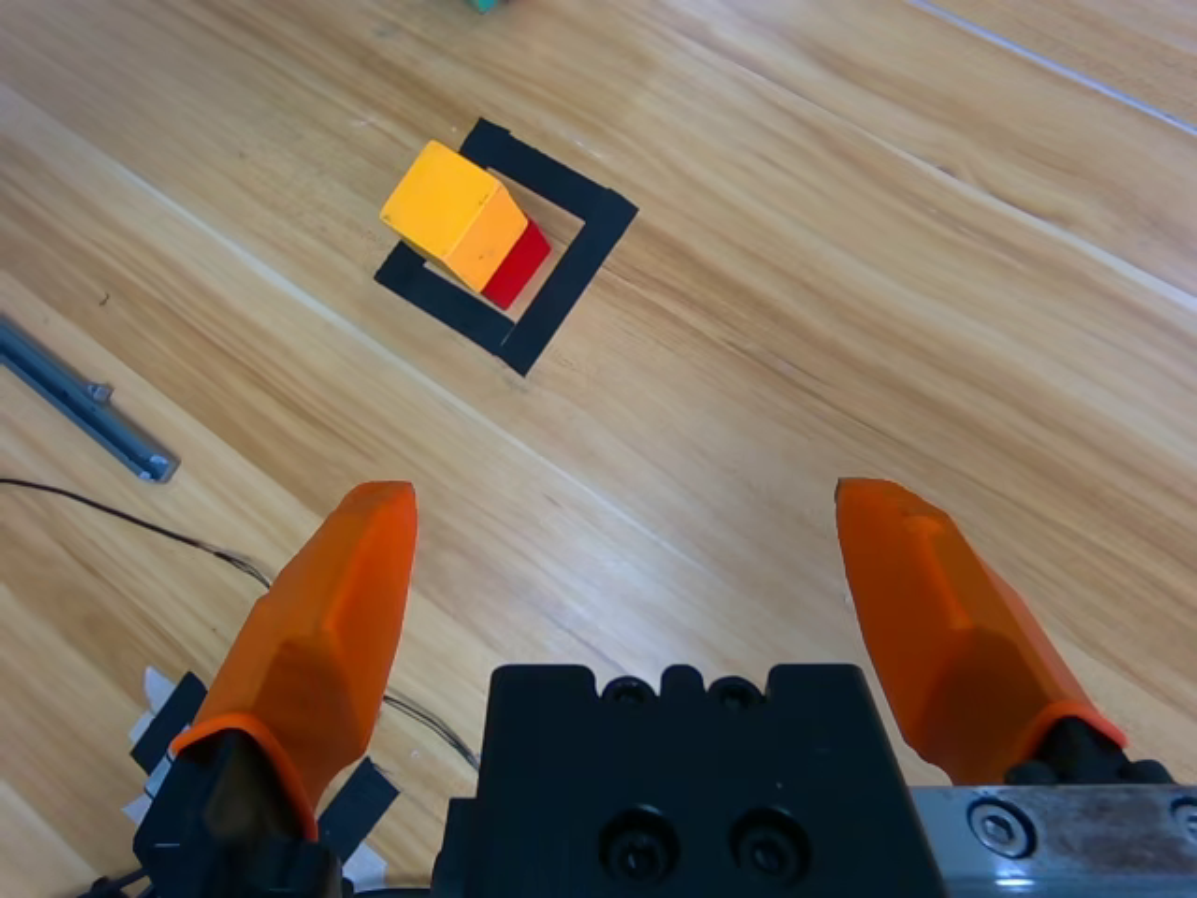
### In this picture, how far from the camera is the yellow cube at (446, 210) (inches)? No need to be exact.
12

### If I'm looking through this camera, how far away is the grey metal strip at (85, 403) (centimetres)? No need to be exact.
40

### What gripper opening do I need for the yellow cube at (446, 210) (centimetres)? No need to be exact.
5

